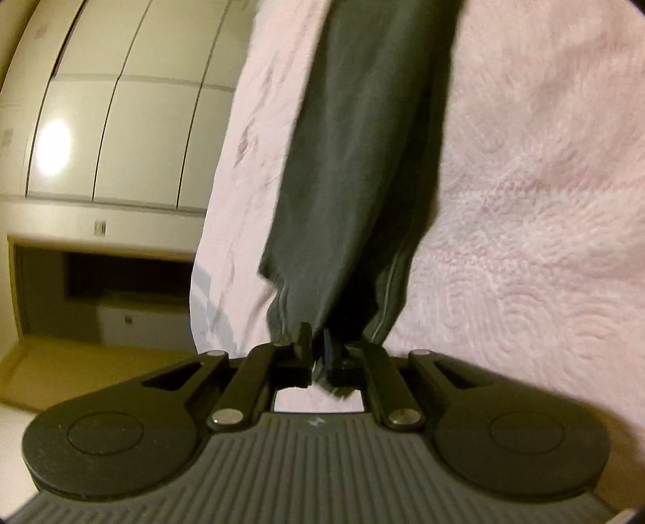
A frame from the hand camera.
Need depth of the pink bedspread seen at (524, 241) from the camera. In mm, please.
98
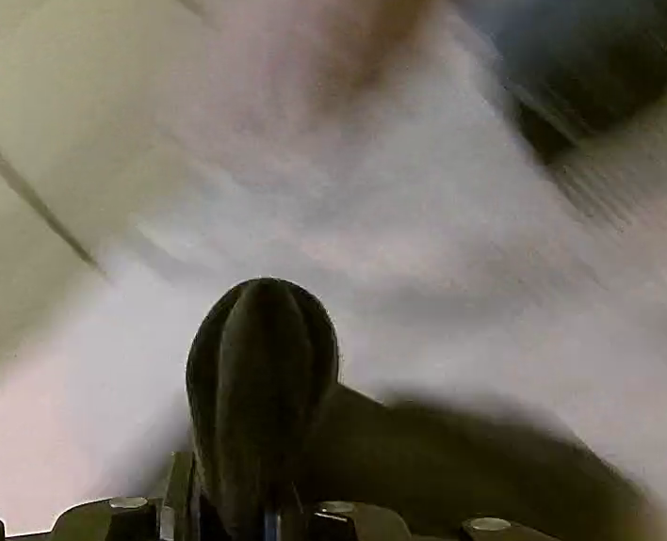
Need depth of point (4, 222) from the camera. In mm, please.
1891
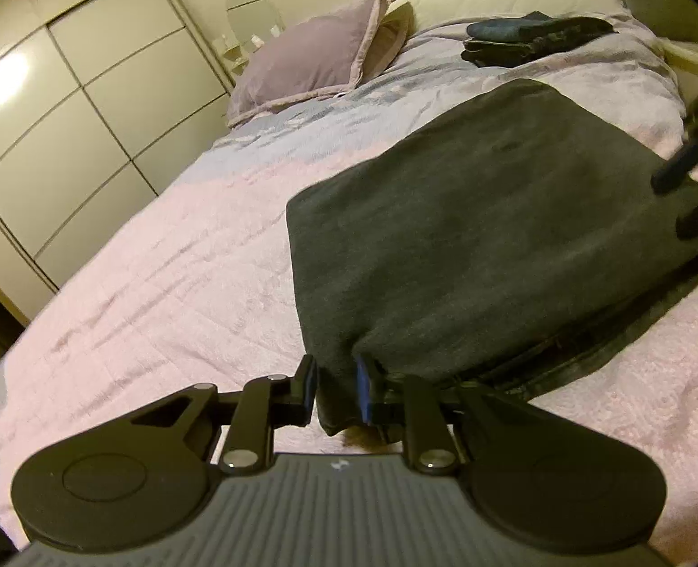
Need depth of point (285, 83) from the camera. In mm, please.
958
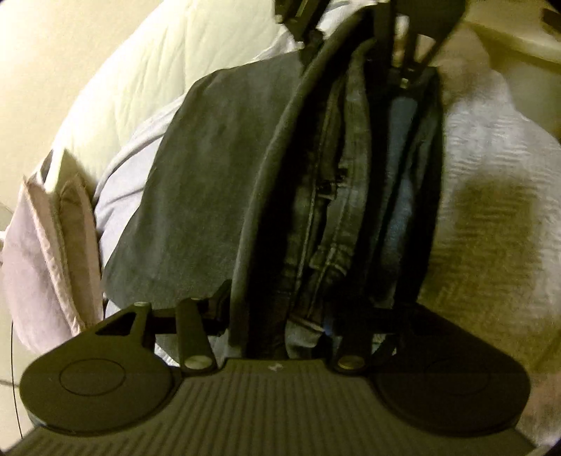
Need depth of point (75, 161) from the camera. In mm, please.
514
